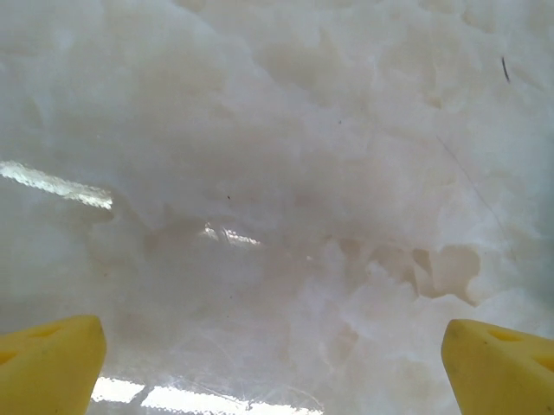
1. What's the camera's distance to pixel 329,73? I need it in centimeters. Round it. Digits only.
14
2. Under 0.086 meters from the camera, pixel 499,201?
no
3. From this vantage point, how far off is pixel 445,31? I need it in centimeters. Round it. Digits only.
15
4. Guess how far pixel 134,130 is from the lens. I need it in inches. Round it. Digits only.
5
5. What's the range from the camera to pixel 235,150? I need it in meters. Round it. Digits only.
0.13
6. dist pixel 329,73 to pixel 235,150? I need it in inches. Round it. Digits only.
2
